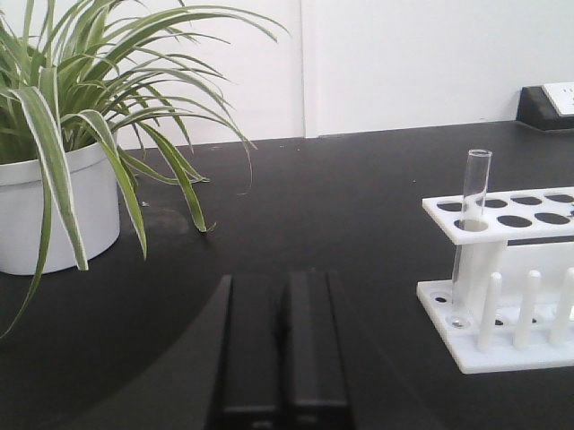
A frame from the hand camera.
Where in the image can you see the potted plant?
(x=63, y=170)

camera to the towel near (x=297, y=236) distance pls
towel not visible

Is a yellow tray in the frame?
no

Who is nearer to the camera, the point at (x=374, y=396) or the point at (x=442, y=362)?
the point at (x=374, y=396)

